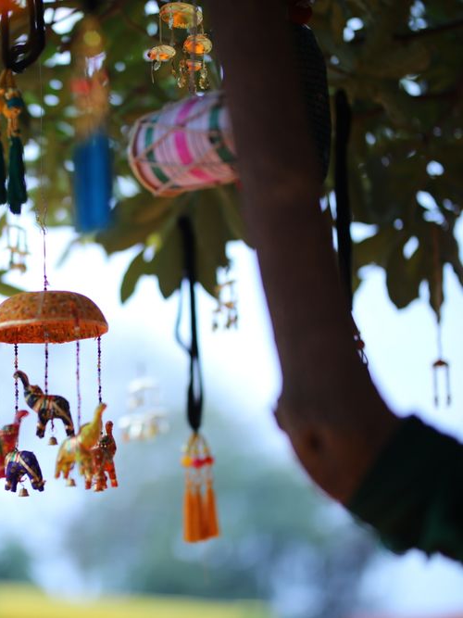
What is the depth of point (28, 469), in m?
2.726
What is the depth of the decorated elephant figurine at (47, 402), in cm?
279.3
